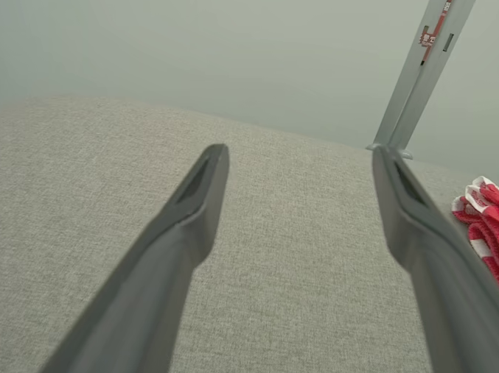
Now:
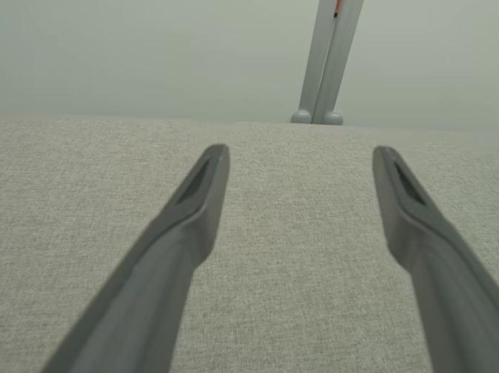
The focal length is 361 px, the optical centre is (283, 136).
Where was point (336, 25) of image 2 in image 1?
[421, 72]
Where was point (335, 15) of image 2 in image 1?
[421, 63]
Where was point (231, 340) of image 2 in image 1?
[329, 281]
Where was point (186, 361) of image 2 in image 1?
[300, 285]
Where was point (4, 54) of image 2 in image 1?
[146, 58]
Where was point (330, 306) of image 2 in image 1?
[398, 279]
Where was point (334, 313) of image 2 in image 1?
[401, 284]
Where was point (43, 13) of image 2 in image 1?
[183, 31]
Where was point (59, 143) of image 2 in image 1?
[206, 132]
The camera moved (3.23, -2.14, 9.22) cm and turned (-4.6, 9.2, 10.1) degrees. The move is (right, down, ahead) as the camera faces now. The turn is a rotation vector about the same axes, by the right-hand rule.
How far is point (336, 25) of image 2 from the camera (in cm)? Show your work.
In image 1: (421, 72)
Lens distortion: small
Corrected for the turn = (421, 72) rotated by (4.6, -9.2, -10.1) degrees = (345, 27)
Parallax in x = 345 - 336 = 9 px, too small to triangulate
Estimated depth ≈ 64.1 cm
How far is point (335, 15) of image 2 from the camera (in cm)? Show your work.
In image 1: (421, 63)
Lens distortion: small
Corrected for the turn = (421, 63) rotated by (4.6, -9.2, -10.1) degrees = (344, 19)
Parallax in x = 344 - 335 = 9 px, too small to triangulate
Estimated depth ≈ 63.7 cm
